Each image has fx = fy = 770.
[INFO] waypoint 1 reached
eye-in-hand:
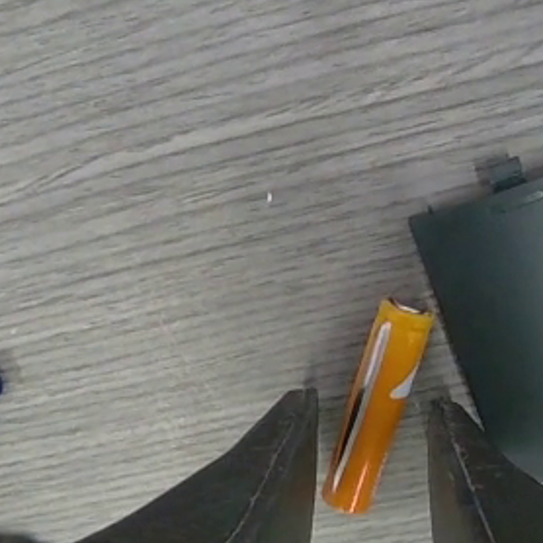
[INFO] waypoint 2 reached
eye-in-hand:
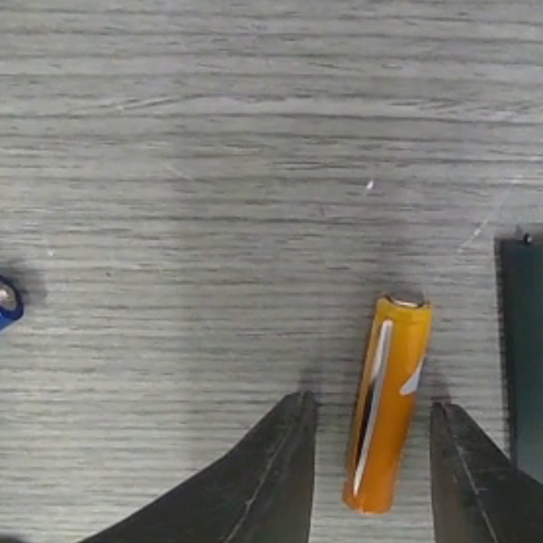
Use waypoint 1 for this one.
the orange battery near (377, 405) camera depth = 14.3 cm
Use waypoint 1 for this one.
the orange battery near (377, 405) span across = 1.1 cm
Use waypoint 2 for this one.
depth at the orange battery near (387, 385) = 14.2 cm
